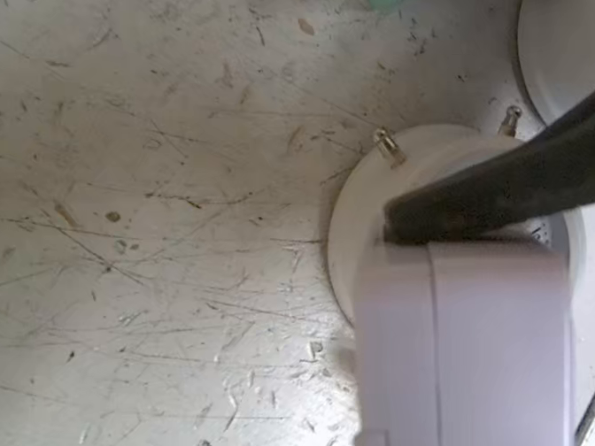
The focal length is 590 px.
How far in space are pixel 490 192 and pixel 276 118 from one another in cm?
13.1

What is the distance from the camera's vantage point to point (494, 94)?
0.752 ft

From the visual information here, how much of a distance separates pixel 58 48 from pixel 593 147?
0.543 ft

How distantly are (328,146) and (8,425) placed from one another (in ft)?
0.406

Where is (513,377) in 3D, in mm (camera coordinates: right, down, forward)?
(27, 19, 71)

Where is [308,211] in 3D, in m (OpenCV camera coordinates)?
(0.006, -0.003, 0.217)

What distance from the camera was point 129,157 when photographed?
20.6cm

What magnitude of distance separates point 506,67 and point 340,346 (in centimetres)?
12.3

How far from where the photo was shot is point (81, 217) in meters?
0.204

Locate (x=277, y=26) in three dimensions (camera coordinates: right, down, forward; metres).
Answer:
(-0.004, -0.061, 0.212)

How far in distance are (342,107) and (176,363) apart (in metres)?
0.098

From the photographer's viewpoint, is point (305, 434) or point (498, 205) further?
point (305, 434)

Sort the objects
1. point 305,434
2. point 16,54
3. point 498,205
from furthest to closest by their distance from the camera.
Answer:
1. point 305,434
2. point 16,54
3. point 498,205

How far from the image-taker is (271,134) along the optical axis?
0.214 metres

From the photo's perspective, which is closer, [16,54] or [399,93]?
[16,54]

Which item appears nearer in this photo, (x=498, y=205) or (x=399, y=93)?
(x=498, y=205)

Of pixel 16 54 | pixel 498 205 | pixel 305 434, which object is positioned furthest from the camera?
pixel 305 434

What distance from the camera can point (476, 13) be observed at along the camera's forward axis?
226 mm

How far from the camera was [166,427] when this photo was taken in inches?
8.34

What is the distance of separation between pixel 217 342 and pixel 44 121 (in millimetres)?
79

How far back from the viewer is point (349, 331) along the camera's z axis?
8.76 inches

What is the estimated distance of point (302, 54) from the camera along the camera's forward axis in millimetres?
214

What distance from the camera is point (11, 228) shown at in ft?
0.659
